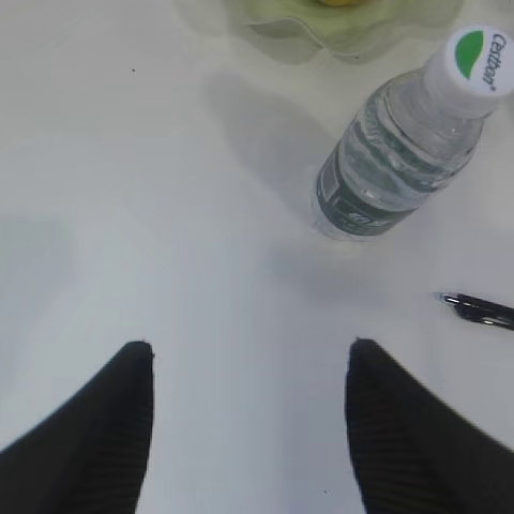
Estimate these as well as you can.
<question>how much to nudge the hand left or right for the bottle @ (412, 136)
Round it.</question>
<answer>right by 0.07 m</answer>
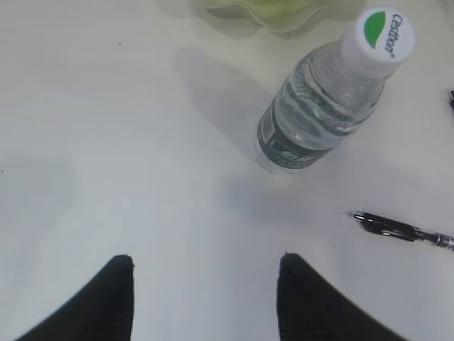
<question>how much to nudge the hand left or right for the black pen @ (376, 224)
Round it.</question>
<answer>right by 0.15 m</answer>
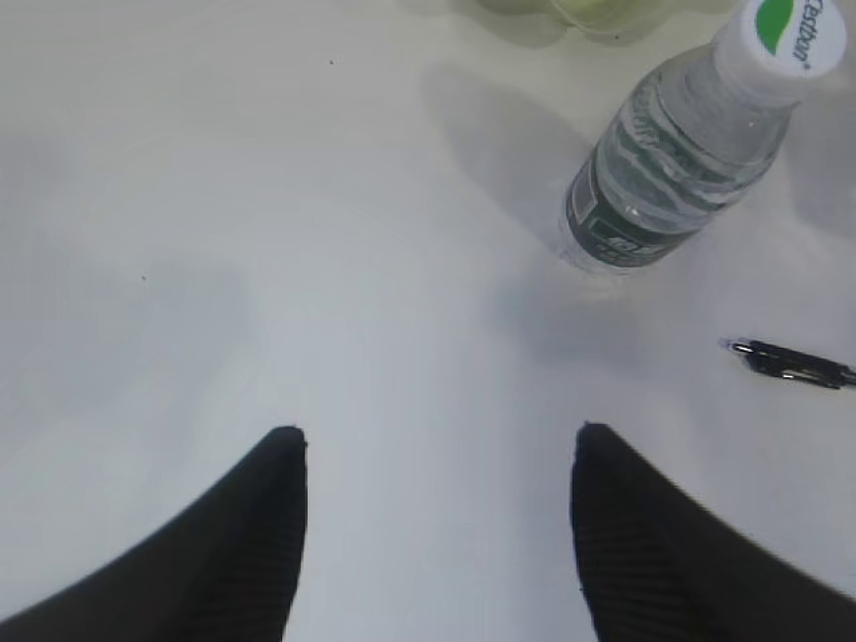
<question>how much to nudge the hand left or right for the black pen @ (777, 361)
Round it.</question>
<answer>right by 0.18 m</answer>
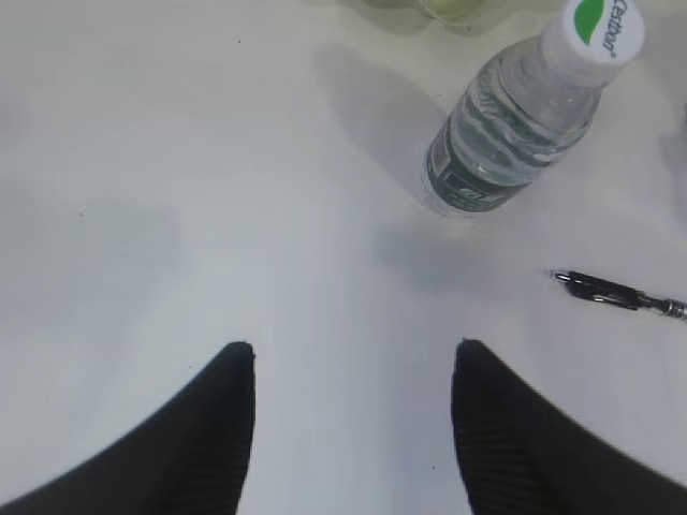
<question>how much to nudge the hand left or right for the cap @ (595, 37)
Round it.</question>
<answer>right by 0.08 m</answer>
